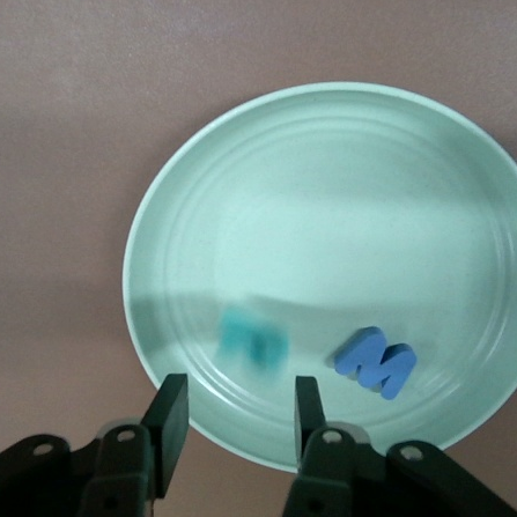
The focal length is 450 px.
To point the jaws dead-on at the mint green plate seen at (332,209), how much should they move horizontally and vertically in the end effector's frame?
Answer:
It's 4.1 centimeters to the right and 7.4 centimeters up in the gripper's frame.
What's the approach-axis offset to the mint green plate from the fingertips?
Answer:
Something like 6.2 centimeters.
